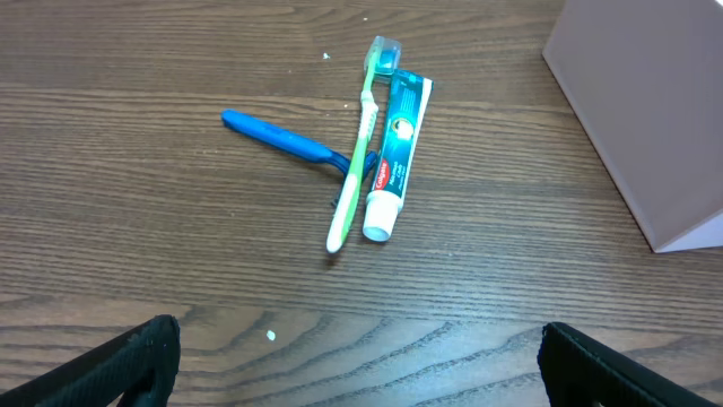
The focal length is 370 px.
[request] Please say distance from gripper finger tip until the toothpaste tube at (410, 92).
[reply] 0.201 m
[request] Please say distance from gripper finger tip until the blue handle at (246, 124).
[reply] 0.190 m
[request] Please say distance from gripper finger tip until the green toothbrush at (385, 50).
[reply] 0.244 m
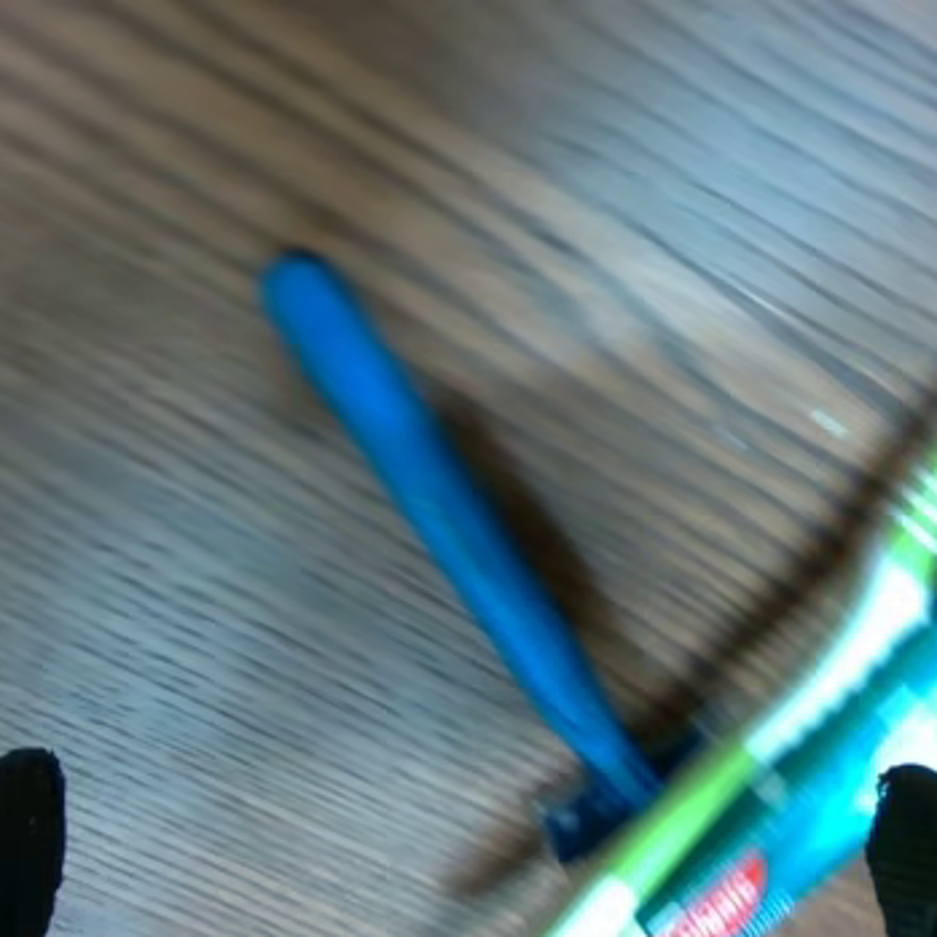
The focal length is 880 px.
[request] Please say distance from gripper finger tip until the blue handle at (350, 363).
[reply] 0.060 m
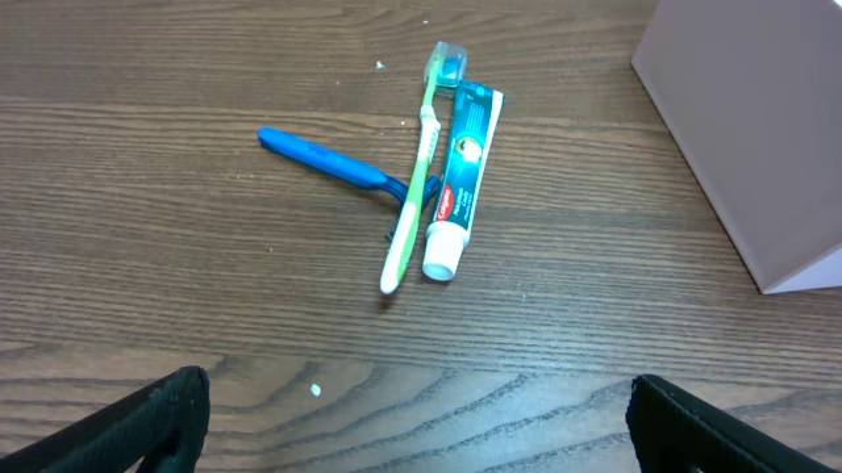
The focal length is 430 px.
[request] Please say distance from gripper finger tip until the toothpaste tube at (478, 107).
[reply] 0.201 m
